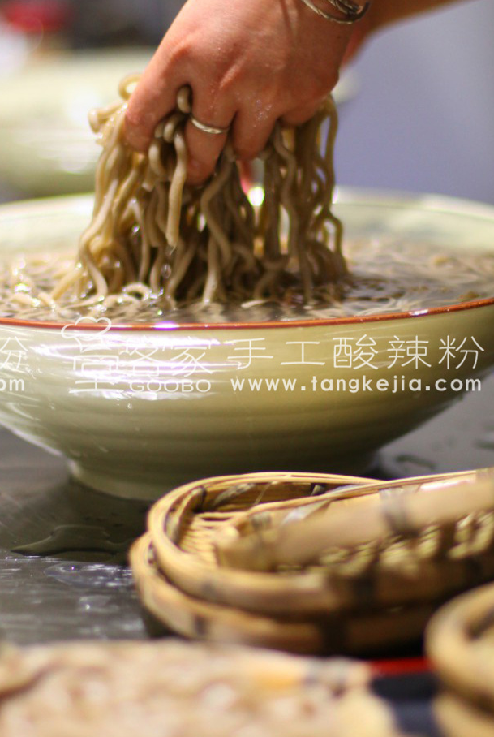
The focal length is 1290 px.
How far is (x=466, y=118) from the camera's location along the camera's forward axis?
4.21m

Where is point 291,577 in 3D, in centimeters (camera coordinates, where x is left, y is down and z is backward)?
(-2, 10, -62)

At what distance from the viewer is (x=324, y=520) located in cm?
59

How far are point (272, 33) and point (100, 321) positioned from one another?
0.78 feet

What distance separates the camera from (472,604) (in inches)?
22.4

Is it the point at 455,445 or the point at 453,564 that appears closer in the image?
the point at 453,564

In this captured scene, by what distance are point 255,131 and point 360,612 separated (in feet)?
1.56

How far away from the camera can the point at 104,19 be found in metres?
3.95

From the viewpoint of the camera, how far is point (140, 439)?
2.91 ft

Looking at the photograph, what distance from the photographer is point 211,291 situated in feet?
3.36

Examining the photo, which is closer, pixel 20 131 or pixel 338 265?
pixel 338 265

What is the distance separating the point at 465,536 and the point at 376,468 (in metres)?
0.37

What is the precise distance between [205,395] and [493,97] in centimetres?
355

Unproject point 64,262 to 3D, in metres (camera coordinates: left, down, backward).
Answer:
(0.16, -0.09, -1.14)

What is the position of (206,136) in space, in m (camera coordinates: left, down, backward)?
(0.03, -0.18, -0.98)

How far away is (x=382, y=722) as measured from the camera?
520 mm

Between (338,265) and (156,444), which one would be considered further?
(338,265)

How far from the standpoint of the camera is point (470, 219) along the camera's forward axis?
4.06ft

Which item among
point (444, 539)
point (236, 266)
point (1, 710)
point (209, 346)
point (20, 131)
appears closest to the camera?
point (1, 710)

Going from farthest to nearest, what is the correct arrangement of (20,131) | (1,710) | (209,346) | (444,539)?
(20,131), (209,346), (444,539), (1,710)

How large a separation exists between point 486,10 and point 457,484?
3691mm

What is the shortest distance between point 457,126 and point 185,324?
3466mm

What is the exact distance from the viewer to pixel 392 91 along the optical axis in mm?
4191
